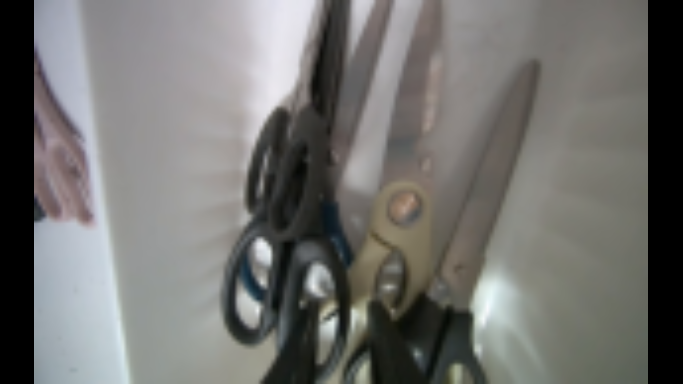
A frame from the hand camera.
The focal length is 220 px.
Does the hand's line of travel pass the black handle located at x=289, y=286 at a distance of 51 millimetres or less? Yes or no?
Yes.
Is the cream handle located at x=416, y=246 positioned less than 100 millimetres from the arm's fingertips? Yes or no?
Yes.
